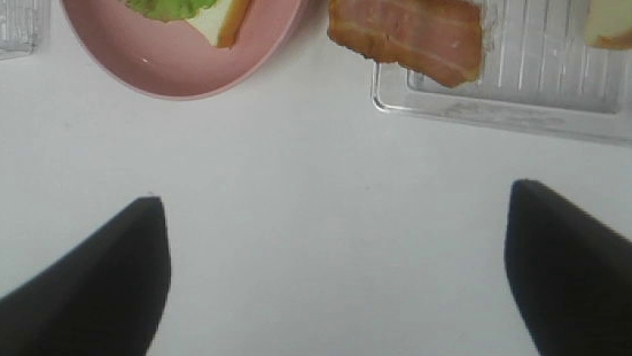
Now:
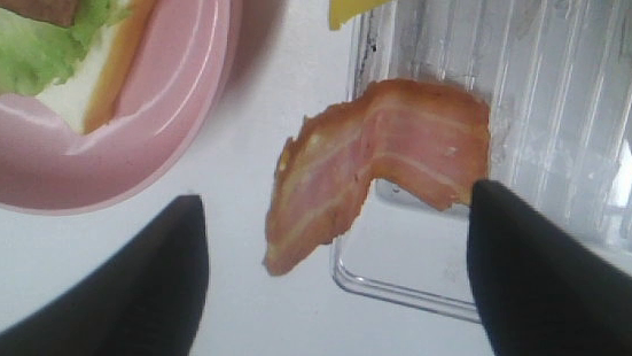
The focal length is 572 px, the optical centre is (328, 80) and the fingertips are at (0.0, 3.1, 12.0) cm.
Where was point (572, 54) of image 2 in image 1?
out of view
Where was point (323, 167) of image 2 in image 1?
[363, 0]
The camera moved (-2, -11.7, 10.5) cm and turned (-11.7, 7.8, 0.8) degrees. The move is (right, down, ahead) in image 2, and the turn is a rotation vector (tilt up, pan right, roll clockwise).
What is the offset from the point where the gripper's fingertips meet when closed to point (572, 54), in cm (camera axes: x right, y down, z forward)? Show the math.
Same point in image 1: out of view, so can't triangulate
Depth by eye: about 20.6 cm
Right of the camera = (x - centre x) * depth / focal length = (572 - 328) * 20.6 / 572 = 8.8 cm
Down from the camera = (y - centre y) * depth / focal length = (54 - 80) * 20.6 / 572 = -0.9 cm
Offset = (right, down, depth) - fingertips = (8.8, -0.9, 20.6) - (0.0, 3.1, 12.0) = (8.8, -4.0, 8.6) cm
Between the fingers? no
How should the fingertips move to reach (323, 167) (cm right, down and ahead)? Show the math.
Same point in image 1: (363, 0)
Lens distortion: small
Corrected for the turn = (363, 0) rotated by (11.7, -7.8, -0.8) degrees = (282, -125)
Parallax in y = -125 - 167 = -292 px
Pixels from centre = -125 - 80 = -205 px
Depth = (focal length * move down - pixels from centre * move ahead) / parallax = (572 * (-11.7) - (-205) * 10.5) / (-292) = (-6692.4 - (-2152.5)) / (-292) = -4539.9 / (-292) = 15.5 cm
Right of the camera = (x - centre x) * depth / focal length = (323 - 328) * 15.5 / 572 = -0.1 cm
Down from the camera = (y - centre y) * depth / focal length = (167 - 80) * 15.5 / 572 = 2.4 cm
Offset = (right, down, depth) - fingertips = (-0.1, 2.4, 15.5) - (0.0, 3.1, 12.0) = (-0.1, -0.7, 3.5) cm
Between the fingers? no
